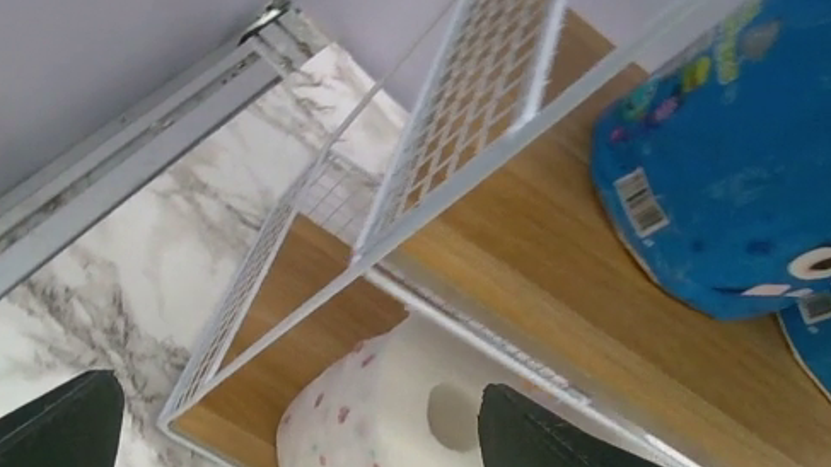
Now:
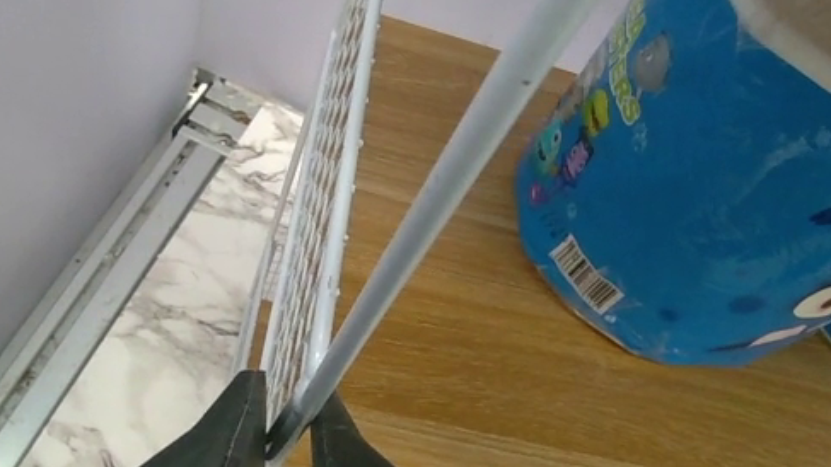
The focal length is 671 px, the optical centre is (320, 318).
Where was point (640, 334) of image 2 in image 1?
[667, 261]
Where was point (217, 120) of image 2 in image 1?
[284, 43]
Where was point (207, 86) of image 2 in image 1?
[280, 12]
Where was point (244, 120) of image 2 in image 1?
[307, 53]
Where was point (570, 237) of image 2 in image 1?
[639, 169]
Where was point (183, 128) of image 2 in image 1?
[252, 39]
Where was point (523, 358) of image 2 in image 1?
[575, 251]
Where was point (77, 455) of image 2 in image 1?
[91, 281]
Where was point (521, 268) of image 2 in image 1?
[585, 190]
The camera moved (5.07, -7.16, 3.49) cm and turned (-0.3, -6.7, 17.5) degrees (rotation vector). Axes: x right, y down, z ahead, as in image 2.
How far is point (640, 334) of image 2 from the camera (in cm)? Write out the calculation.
In image 1: (667, 261)
Lens distortion: small
Corrected for the turn = (667, 261) rotated by (0.3, 6.7, -17.5) degrees = (735, 132)
Parallax in y = 132 - 334 = -202 px
Pixels from centre = 132 - 318 = -186 px
Depth = (focal length × move down - pixels from centre × move ahead) / parallax = (671 × (-7.16) - (-186) × 3.49) / (-202) = (-4804.36 - (-649.14)) / (-202) = -4155.22 / (-202) = 20.6 cm
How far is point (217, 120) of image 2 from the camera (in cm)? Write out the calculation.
In image 1: (284, 43)
Lens distortion: small
Corrected for the turn = (284, 43) rotated by (0.3, 6.7, -17.5) degrees = (280, 52)
Parallax in y = 52 - 120 = -68 px
Pixels from centre = 52 - 318 = -266 px
Depth = (focal length × move down - pixels from centre × move ahead) / parallax = (671 × (-7.16) - (-266) × 3.49) / (-68) = (-4804.36 - (-928.34)) / (-68) = -3876.02 / (-68) = 57.0 cm
